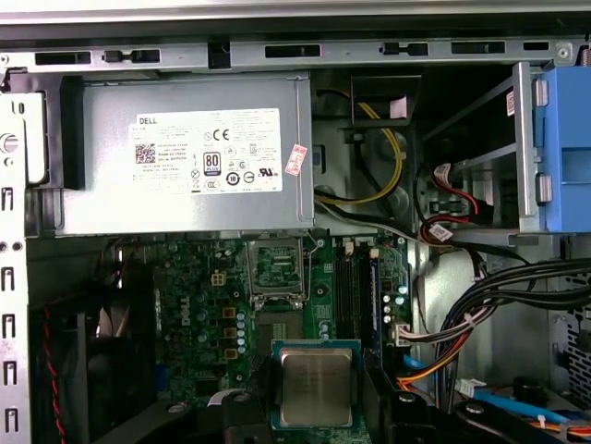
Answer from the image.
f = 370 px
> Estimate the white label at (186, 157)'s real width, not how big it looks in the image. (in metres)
Approx. 0.043 m
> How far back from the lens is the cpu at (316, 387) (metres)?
Approx. 0.149 m
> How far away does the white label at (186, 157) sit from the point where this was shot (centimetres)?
Approx. 18.6 cm
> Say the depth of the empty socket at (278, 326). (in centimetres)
Approx. 32.6 cm
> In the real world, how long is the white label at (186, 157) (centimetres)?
Approx. 7.5 cm
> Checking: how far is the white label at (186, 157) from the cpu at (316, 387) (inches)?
Approx. 4.9 in
